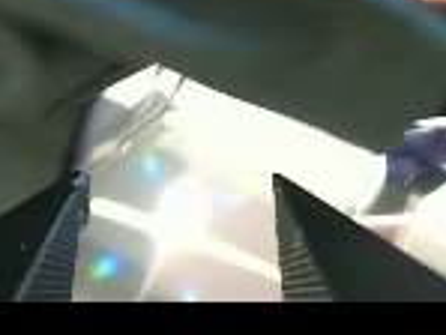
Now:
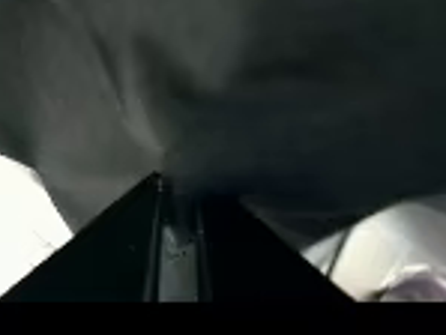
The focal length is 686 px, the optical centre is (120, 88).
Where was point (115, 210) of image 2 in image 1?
on the gripper
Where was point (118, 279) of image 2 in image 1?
on the gripper
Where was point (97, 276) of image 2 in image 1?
on the gripper
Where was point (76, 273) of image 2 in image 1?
on the gripper
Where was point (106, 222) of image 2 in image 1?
on the gripper
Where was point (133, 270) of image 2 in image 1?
on the gripper
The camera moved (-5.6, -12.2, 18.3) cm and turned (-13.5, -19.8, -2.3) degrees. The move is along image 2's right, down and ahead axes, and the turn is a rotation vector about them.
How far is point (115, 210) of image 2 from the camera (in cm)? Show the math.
Same point in image 1: it moves with the camera, so can't triangulate
Depth by eye ≈ 13.9 cm
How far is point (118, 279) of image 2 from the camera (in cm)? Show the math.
Same point in image 1: it moves with the camera, so can't triangulate
Depth by eye ≈ 11.1 cm
